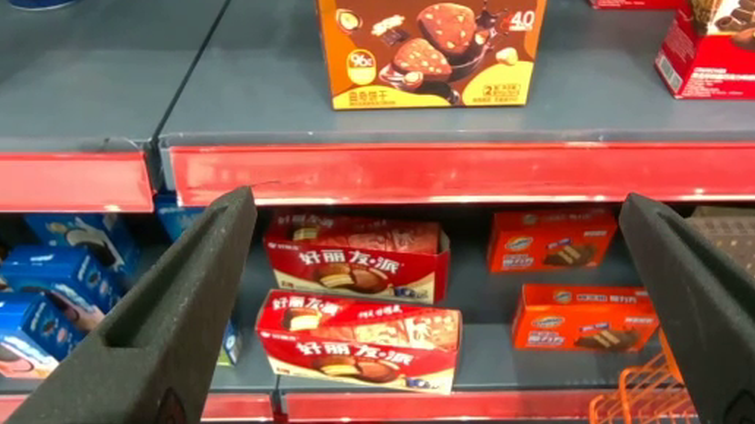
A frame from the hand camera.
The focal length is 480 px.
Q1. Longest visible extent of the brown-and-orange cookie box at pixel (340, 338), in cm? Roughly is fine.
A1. 22 cm.

